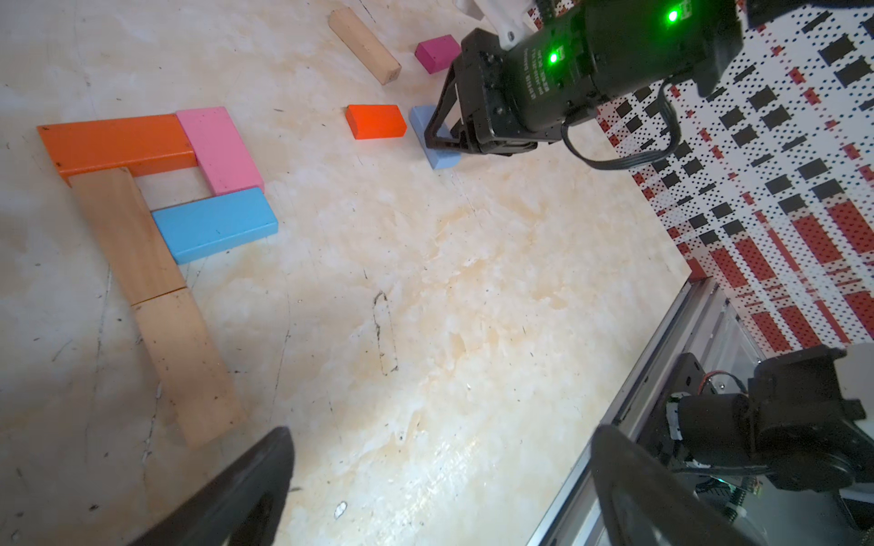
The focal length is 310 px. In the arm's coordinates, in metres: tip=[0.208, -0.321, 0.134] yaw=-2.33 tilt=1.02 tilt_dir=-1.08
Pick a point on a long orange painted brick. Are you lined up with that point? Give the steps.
Long orange painted brick: pixel (117, 142)
Where the gripper would land if lowered straight down: (354, 441)
Error right in the picture ≈ -0.158 m
Error up in the picture ≈ 0.143 m
Picture right, in the arm's axes = (cos(yaw), sin(yaw)) = (cos(-2.33), sin(-2.33)) = (-0.688, -0.725)
Picture up, in the arm's axes = (-sin(yaw), cos(yaw)) = (0.725, -0.688)
Move = error right · picture right + error up · picture up = -0.158 · (-0.688, -0.725) + 0.143 · (0.725, -0.688) = (0.212, 0.016) m
Target = tip + move = (0.208, -0.321) + (0.212, 0.016) = (0.420, -0.305) m
Distance to move = √(0.212² + 0.016²) = 0.213 m
Lined up (within 0.02 m)? 0.213 ≥ 0.02, so no
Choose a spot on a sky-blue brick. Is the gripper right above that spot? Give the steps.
Sky-blue brick: pixel (214, 225)
Where the gripper would land if lowered straight down: (354, 441)
Error right in the picture ≈ -0.103 m
Error up in the picture ≈ 0.109 m
Picture right, in the arm's axes = (cos(yaw), sin(yaw)) = (cos(-2.33), sin(-2.33)) = (-0.688, -0.725)
Picture up, in the arm's axes = (-sin(yaw), cos(yaw)) = (0.725, -0.688)
Move = error right · picture right + error up · picture up = -0.103 · (-0.688, -0.725) + 0.109 · (0.725, -0.688) = (0.150, 0.000) m
Target = tip + move = (0.208, -0.321) + (0.150, 0.000) = (0.358, -0.321) m
Distance to move = √(0.150² + 0.000²) = 0.150 m
Lined up (within 0.02 m)? 0.150 ≥ 0.02, so no
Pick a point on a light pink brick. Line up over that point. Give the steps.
Light pink brick: pixel (221, 149)
Where the gripper would land if lowered straight down: (354, 441)
Error right in the picture ≈ -0.113 m
Error up in the picture ≈ 0.161 m
Picture right, in the arm's axes = (cos(yaw), sin(yaw)) = (cos(-2.33), sin(-2.33)) = (-0.688, -0.725)
Picture up, in the arm's axes = (-sin(yaw), cos(yaw)) = (0.725, -0.688)
Move = error right · picture right + error up · picture up = -0.113 · (-0.688, -0.725) + 0.161 · (0.725, -0.688) = (0.194, -0.029) m
Target = tip + move = (0.208, -0.321) + (0.194, -0.029) = (0.402, -0.350) m
Distance to move = √(0.194² + (-0.029)²) = 0.196 m
Lined up before the move (within 0.02 m)? 0.196 ≥ 0.02, so no
